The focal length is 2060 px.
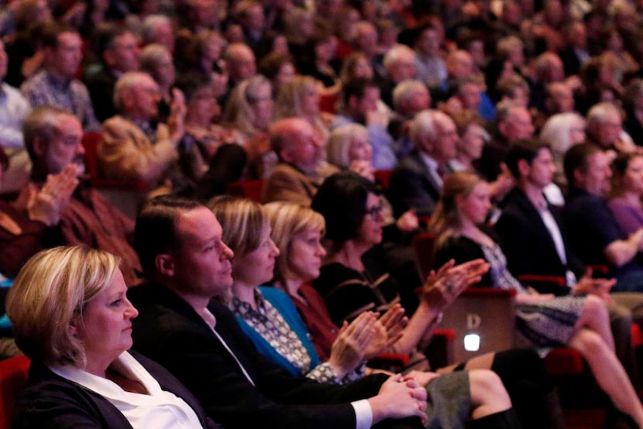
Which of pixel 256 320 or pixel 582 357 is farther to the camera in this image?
pixel 582 357

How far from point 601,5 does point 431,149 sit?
29.7 ft

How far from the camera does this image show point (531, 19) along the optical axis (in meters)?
17.5

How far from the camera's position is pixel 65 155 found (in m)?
6.00

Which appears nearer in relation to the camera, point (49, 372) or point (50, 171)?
point (49, 372)

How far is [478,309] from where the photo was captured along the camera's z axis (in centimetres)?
628

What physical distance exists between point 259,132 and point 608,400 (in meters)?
3.47

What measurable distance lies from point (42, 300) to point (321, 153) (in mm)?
5141

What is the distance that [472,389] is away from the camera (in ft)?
15.6

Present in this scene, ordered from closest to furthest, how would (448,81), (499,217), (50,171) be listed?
(50,171)
(499,217)
(448,81)

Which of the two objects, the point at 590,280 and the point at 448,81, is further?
the point at 448,81

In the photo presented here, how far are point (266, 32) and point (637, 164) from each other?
4.98m

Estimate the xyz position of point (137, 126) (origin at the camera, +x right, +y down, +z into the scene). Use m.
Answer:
(-0.74, -0.36, 8.34)

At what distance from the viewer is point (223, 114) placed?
9734 millimetres

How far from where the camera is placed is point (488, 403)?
15.5ft

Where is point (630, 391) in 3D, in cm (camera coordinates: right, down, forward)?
(92, 53, 612)

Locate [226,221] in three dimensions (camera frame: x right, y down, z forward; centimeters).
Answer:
(-21, 2, 449)

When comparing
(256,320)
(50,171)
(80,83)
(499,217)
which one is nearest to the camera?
(256,320)

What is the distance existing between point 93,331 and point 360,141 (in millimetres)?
5253

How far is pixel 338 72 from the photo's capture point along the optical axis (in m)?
13.2

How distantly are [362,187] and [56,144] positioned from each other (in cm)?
92

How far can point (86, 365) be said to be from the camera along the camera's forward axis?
3.16 m

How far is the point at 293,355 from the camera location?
4660mm
